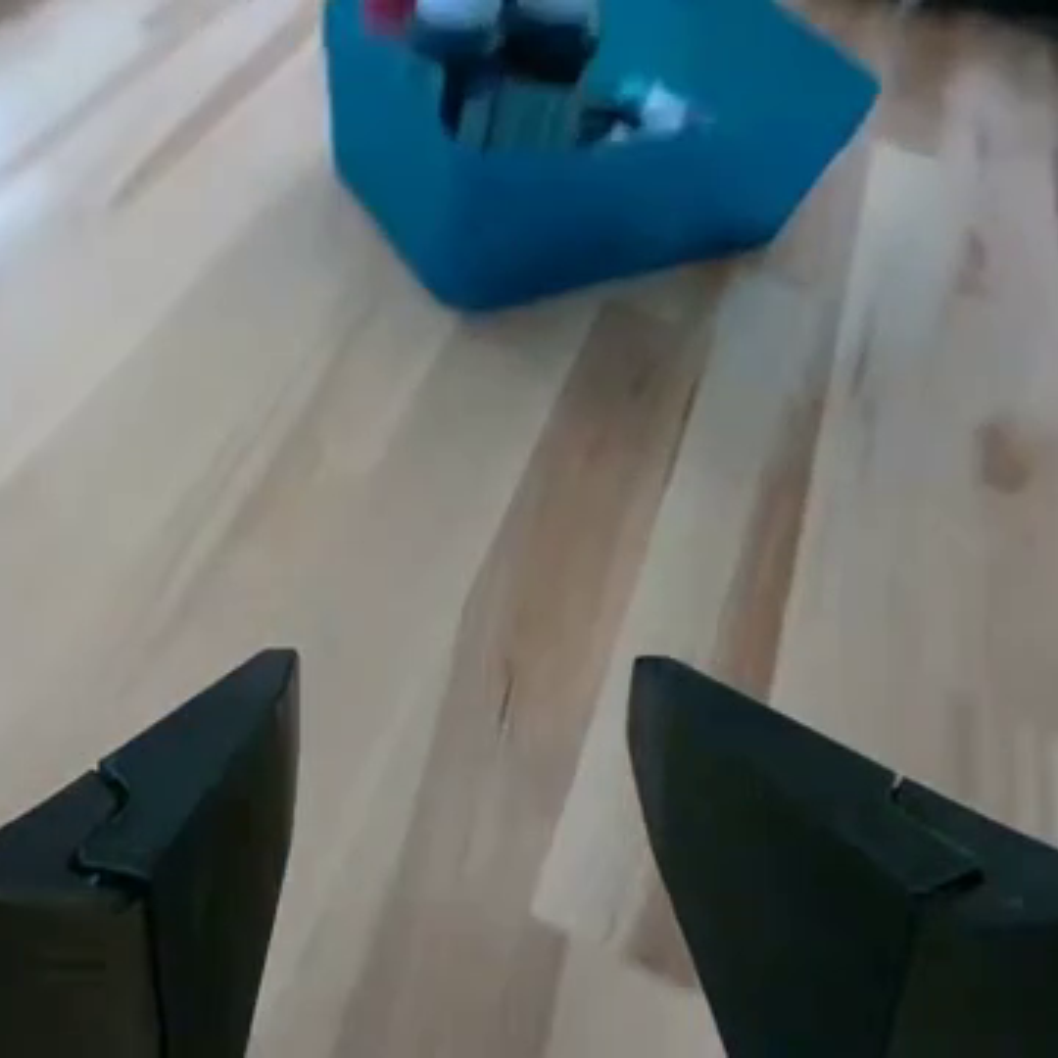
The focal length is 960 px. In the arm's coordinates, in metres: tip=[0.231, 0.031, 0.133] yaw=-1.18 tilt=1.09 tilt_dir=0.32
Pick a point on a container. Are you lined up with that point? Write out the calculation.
Container: at (624, 204)
Going straight down, the gripper lands at: (362, 1015)
Error right in the picture ≈ 0.077 m
Error up in the picture ≈ 0.244 m
Picture right, in the arm's axes = (cos(yaw), sin(yaw)) = (cos(-1.18), sin(-1.18)) = (0.381, -0.925)
Picture up, in the arm's axes = (-sin(yaw), cos(yaw)) = (0.925, 0.381)
Move = error right * picture right + error up * picture up = 0.077 * (0.381, -0.925) + 0.244 * (0.925, 0.381) = (0.255, 0.022) m
Goal = tip + move = (0.231, 0.031) + (0.255, 0.022) = (0.486, 0.053) m
Length of the move = sqrt(0.255^2 + 0.022^2) = 0.256 m
Lined up (within 0.02 m)? 0.256 >= 0.02, so no
